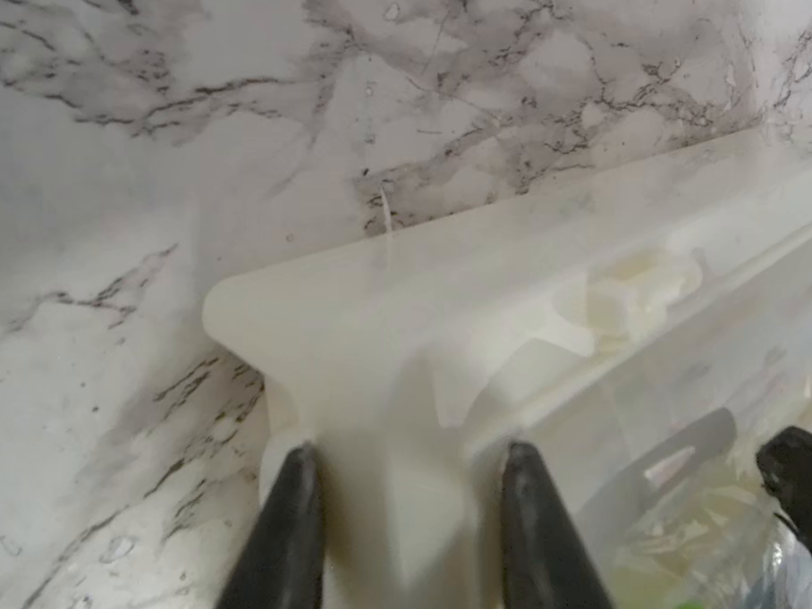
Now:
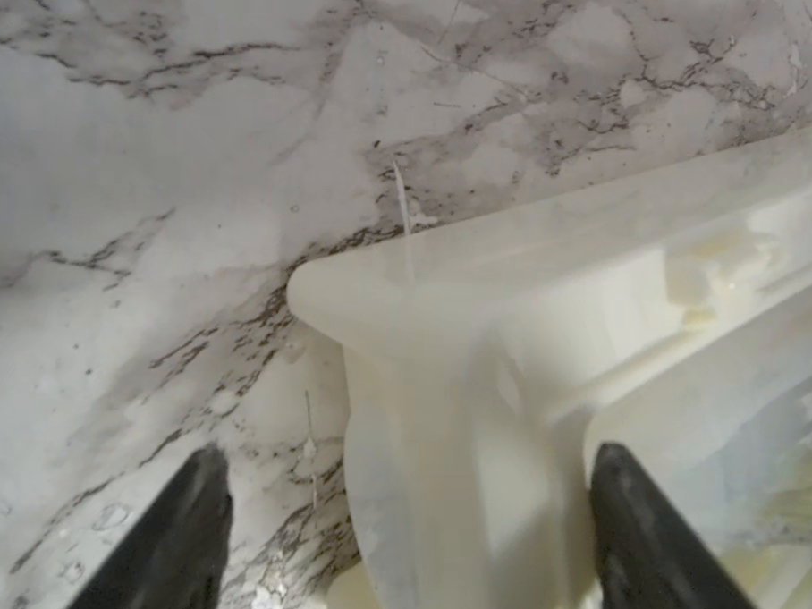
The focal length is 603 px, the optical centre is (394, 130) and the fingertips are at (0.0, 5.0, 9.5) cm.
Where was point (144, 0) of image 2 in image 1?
[147, 38]
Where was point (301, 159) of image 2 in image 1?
[296, 190]
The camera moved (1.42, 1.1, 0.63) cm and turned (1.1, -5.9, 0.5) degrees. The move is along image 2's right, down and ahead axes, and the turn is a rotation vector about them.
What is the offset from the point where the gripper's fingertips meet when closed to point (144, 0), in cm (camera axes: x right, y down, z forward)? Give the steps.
In image 1: (147, 38)
Lens distortion: small
Corrected for the turn = (147, 38) rotated by (-1.1, 5.9, -0.5) degrees = (217, 55)
Parallax in x = 217 - 144 = 73 px
Pixels from centre = 217 - 394 = -177 px
Depth = (focal length * move right - pixels from centre * move ahead) / parallax = (603 * 1.42 - (-177) * 0.63) / 73 = (856.26 - (-111.51)) / 73 = 967.77 / 73 = 13.3 cm
Right of the camera ~ -5.5 cm
Down from the camera ~ -2.7 cm
From the fingertips = (right, down, depth) - fingertips = (-5.5, -2.7, 13.3) - (0.0, 5.0, 9.5) = (-5.5, -7.7, 3.8) cm
Would closing now pinch that exact spot? no
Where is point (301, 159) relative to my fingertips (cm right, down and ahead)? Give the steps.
In image 1: (296, 190)
Lens distortion: small
Corrected for the turn = (296, 190) rotated by (-1.1, 5.9, -0.5) degrees = (359, 202)
Parallax in x = 359 - 301 = 58 px
Pixels from centre = 359 - 394 = -35 px
Depth = (focal length * move right - pixels from centre * move ahead) / parallax = (603 * 1.42 - (-35) * 0.63) / 58 = (856.26 - (-22.05)) / 58 = 878.31 / 58 = 15.1 cm
Right of the camera = (x - centre x) * depth / focal length = (301 - 394) * 15.1 / 603 = -2.3 cm
Down from the camera = (y - centre y) * depth / focal length = (159 - 130) * 15.1 / 603 = 0.7 cm
From the fingertips = (right, down, depth) - fingertips = (-2.3, 0.7, 15.1) - (0.0, 5.0, 9.5) = (-2.3, -4.3, 5.6) cm
Would closing now pinch that exact spot? no
